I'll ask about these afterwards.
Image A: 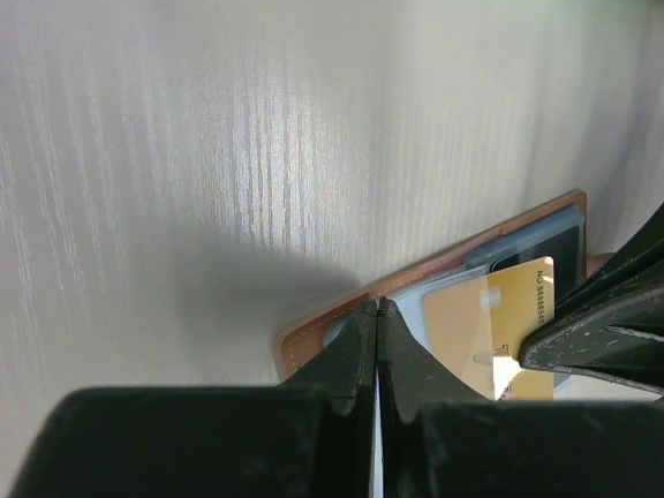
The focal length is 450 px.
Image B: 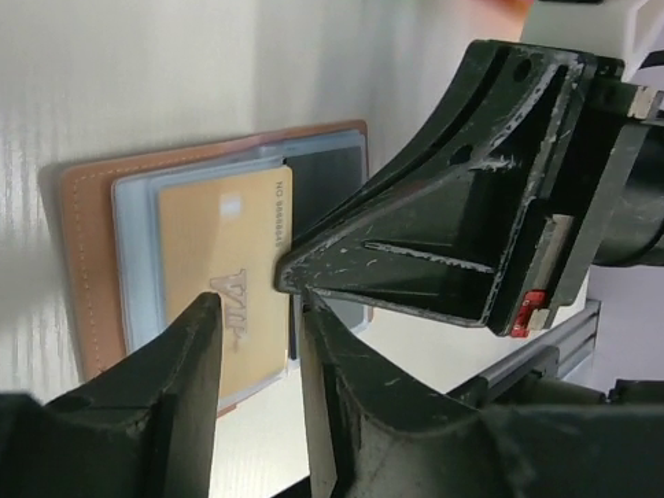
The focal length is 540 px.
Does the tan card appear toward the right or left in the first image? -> right
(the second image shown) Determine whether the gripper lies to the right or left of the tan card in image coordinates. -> right
